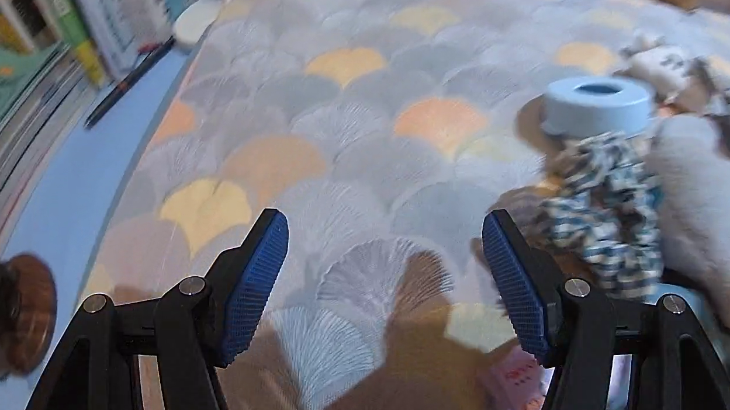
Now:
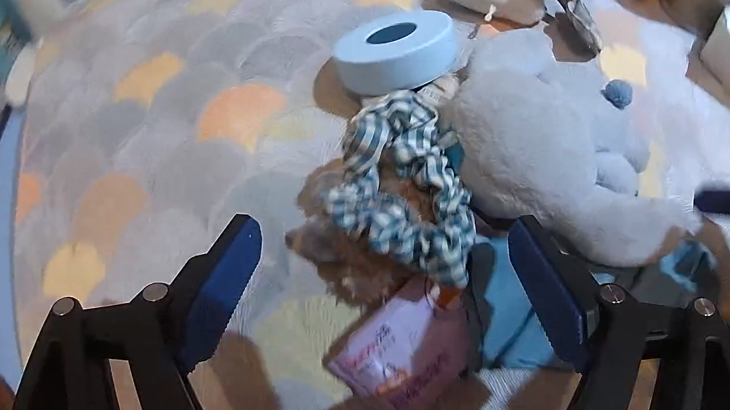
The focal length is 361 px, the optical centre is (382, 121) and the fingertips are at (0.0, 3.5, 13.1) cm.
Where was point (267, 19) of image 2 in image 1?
[474, 50]
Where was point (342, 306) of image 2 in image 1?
[506, 319]
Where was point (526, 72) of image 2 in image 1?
[707, 146]
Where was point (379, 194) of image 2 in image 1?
[594, 212]
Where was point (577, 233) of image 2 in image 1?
[729, 290]
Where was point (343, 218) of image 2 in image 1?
[559, 225]
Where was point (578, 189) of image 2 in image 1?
out of view
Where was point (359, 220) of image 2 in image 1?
[573, 229]
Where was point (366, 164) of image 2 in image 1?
[588, 183]
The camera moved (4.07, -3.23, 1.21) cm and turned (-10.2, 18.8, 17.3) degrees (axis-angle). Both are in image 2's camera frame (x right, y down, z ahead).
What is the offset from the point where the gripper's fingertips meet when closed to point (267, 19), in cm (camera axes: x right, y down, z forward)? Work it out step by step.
Match in image 1: (474, 50)
Lens distortion: too large to triangulate
Estimated depth ≈ 24.2 cm
Right of the camera ≈ -8.2 cm
Down from the camera ≈ -7.3 cm
From the fingertips = (right, down, depth) - fingertips = (-8.2, -7.3, 24.2) - (0.0, 3.5, 13.1) = (-8.2, -10.8, 11.1) cm
If I closed now, would that point be between the fingertips? no
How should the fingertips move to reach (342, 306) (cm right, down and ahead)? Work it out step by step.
Match in image 1: (506, 319)
Lens distortion: large, but it has little effect on this depth
Without the rotation = (506, 319) rotated by (10.2, -18.8, -17.3) degrees = (417, 210)
Parallax in y = 210 - 306 = -96 px
Pixels from centre = 210 - 121 = 89 px
Depth = (focal length · move down - pixels from centre · move ahead) / parallax = (361 · (-3.23) - 89 · 1.21) / (-96) = (-1166.03 - 107.69) / (-96) = -1273.72 / (-96) = 13.3 cm
Right of the camera ≈ -1.6 cm
Down from the camera ≈ 7.6 cm
From the fingertips = (right, down, depth) - fingertips = (-1.6, 7.6, 13.3) - (0.0, 3.5, 13.1) = (-1.6, 4.1, 0.2) cm
If I closed now, would that point be between the fingertips? no
